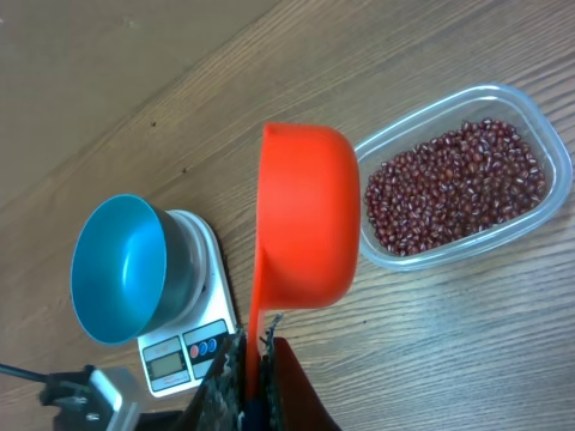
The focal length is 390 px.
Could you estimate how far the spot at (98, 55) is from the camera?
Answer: 511 mm
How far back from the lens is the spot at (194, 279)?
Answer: 442 mm
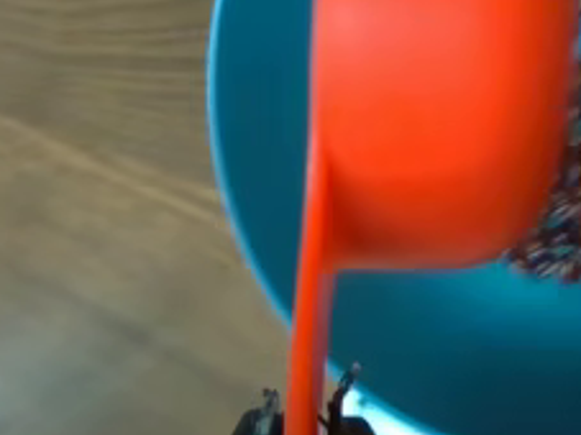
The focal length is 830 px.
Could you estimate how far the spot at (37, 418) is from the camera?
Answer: 443 mm
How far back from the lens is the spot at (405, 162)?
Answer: 91 mm
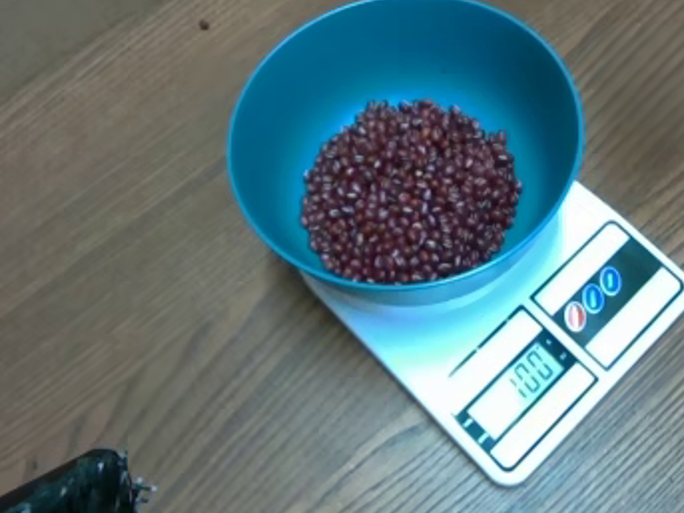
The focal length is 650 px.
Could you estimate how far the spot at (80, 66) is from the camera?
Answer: 508 mm
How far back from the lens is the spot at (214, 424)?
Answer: 366 mm
